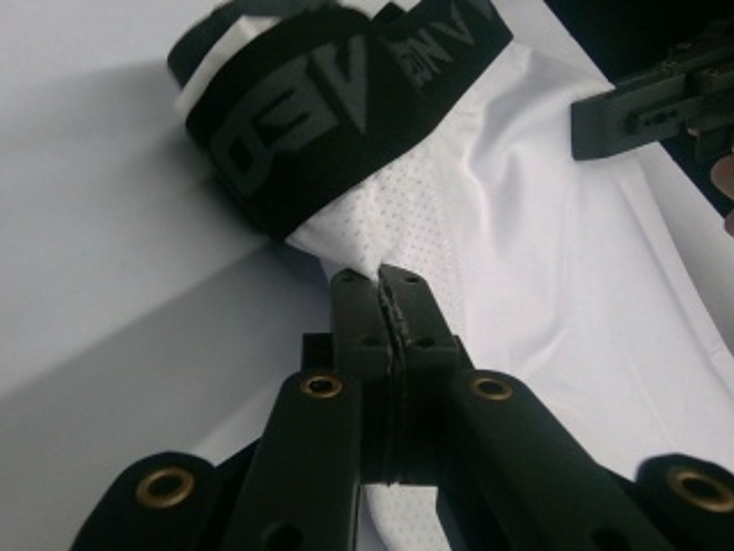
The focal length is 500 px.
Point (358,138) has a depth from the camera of 10.6 centimeters.
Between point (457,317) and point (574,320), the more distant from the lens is point (574,320).
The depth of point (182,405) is 10.7 centimeters.
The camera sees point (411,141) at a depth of 12.0 centimeters.
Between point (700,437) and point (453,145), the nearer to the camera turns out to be point (453,145).
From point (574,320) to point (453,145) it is 9.1 centimeters.
